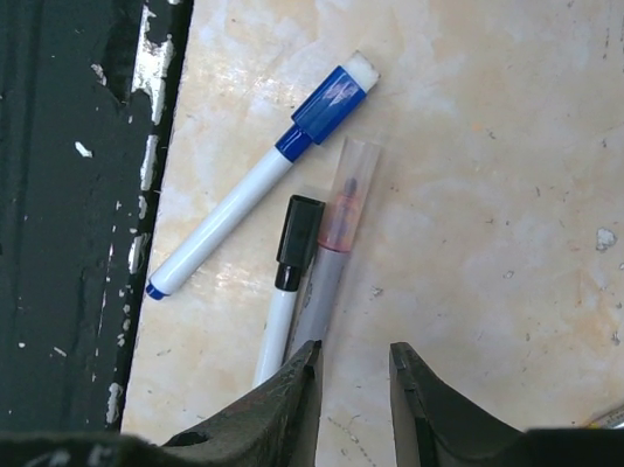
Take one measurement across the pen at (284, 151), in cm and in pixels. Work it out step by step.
Actual span ≈ 11.1 cm
Edges: (148, 294), (368, 63)
Span in the image = √((368 - 148)² + (294 - 63)²) = 319 px
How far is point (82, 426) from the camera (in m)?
0.186
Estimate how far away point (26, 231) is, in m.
0.162
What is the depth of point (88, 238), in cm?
16.5
